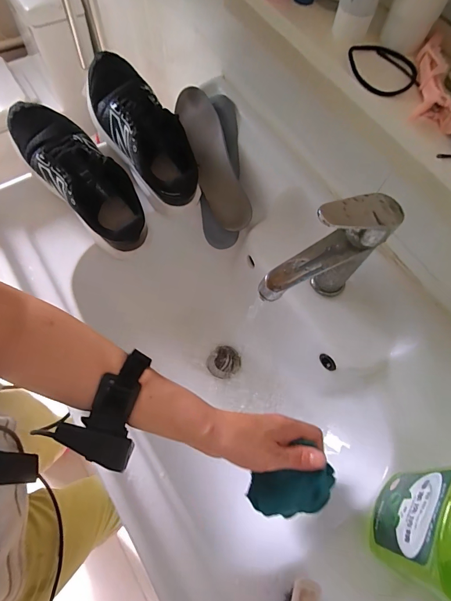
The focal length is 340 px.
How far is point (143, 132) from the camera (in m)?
0.485
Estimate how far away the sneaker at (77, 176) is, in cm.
50.3
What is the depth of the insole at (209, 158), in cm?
57.4
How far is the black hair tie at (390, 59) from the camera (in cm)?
28.5
